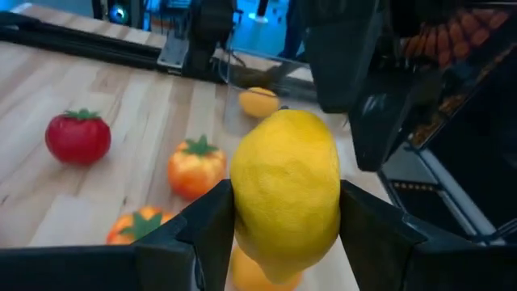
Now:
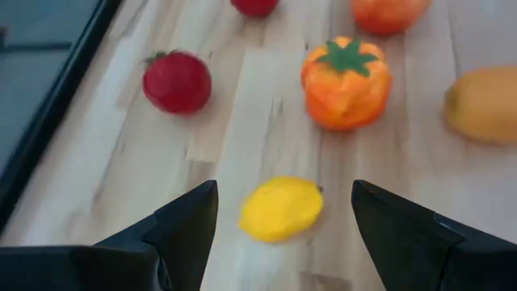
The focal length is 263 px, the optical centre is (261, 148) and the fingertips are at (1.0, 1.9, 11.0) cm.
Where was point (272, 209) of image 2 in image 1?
out of view
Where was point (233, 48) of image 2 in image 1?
[40, 193]
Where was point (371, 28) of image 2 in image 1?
[181, 196]
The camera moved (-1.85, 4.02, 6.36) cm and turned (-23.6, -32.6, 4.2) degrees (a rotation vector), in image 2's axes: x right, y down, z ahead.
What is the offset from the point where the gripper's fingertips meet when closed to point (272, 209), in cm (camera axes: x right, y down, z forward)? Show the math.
In image 1: out of view, so can't triangulate
Depth by eye ≈ 19.1 cm
Right of the camera = (x - centre x) · depth / focal length = (272 - 261) · 19.1 / 263 = 0.8 cm
Down from the camera = (y - centre y) · depth / focal length = (209 - 148) · 19.1 / 263 = 4.4 cm
From the fingertips = (right, down, depth) - fingertips = (0.8, 4.4, 19.1) - (1.0, 1.9, 11.0) = (-0.2, 2.5, 8.1) cm
Would closing now pinch that exact spot? no
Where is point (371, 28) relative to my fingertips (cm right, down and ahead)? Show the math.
In image 1: (181, 196)
Lens distortion: small
Without the rotation = (181, 196) rotated by (23.6, 32.6, -4.2) degrees = (337, 83)
Disparity in y = 83 - 28 = 55 px
Pixels from centre = 83 - 148 = -65 px
Depth = (focal length · move down - pixels from centre · move ahead) / disparity = (263 · 4.02 - (-65) · 6.36) / 55 = (1057.26 - (-413.4)) / 55 = 1470.66 / 55 = 26.7 cm
Right of the camera ≈ 11.3 cm
Down from the camera ≈ -12.3 cm
From the fingertips = (right, down, depth) - fingertips = (11.3, -12.3, 26.7) - (1.0, 1.9, 11.0) = (10.3, -14.2, 15.7) cm
Would closing now pinch that exact spot? no
